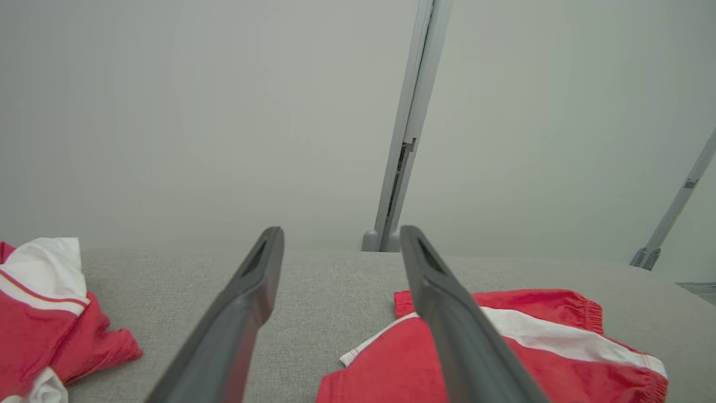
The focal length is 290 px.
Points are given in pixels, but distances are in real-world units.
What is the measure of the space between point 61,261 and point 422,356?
0.324m

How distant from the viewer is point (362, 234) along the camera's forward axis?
82.4cm

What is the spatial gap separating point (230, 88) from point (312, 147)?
0.703 feet

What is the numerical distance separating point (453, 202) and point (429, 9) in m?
0.473

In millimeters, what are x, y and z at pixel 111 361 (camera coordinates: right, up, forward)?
(-196, -126, 214)

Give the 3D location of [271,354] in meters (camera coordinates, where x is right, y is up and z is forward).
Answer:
(-0.080, -0.141, 0.260)

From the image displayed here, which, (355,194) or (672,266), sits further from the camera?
(672,266)

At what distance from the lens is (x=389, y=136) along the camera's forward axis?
72.9 cm

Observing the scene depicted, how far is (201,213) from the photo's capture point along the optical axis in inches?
28.11

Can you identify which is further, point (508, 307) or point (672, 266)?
point (672, 266)

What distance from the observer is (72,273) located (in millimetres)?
239

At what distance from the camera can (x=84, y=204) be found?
0.651 meters

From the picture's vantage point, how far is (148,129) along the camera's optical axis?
0.621 m

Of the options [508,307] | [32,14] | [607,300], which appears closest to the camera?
[508,307]

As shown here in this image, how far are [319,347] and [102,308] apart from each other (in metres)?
0.227

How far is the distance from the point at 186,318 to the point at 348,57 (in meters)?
0.580

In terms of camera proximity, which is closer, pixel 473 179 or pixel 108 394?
pixel 108 394

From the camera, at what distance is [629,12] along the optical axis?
71.6cm

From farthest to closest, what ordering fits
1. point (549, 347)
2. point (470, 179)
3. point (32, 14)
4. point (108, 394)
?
1. point (470, 179)
2. point (32, 14)
3. point (549, 347)
4. point (108, 394)

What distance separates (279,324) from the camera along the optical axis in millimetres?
296

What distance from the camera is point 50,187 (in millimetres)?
622

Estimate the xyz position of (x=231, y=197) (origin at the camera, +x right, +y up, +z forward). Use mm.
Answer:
(-311, 11, 713)

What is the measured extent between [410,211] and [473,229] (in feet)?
0.700
